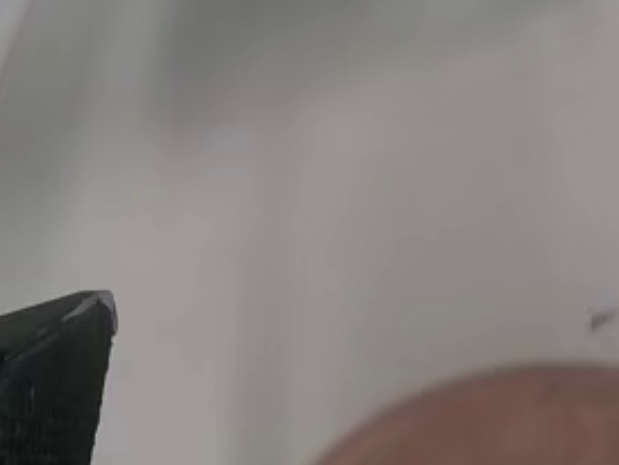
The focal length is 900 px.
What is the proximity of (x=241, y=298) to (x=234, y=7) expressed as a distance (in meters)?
0.129

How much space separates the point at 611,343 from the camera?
20.6 cm

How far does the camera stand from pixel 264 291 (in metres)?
0.252

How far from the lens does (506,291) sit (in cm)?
22.4

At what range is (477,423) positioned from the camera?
0.646ft

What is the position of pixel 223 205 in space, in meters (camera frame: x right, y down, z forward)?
(-0.026, -0.008, 0.277)

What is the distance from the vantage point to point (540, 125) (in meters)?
0.252

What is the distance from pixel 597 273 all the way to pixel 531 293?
1.7 cm

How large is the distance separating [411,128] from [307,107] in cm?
3.8

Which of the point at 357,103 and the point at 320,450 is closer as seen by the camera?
the point at 320,450

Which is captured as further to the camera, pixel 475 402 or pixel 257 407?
pixel 257 407

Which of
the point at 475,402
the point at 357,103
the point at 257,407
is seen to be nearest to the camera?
the point at 475,402

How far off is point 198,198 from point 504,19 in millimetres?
112

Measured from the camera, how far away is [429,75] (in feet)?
0.910

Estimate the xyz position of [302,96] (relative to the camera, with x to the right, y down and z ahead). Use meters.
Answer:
(-0.002, -0.044, 0.292)

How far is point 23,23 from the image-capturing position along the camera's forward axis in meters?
0.383

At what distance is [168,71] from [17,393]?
261mm

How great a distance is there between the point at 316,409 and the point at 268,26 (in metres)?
0.152

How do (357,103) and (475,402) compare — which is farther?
(357,103)

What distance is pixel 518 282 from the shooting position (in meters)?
0.224

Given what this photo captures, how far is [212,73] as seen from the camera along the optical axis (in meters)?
0.315

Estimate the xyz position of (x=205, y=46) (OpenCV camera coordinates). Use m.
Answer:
(-0.037, -0.067, 0.325)

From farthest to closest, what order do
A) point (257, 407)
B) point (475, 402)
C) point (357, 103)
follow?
1. point (357, 103)
2. point (257, 407)
3. point (475, 402)
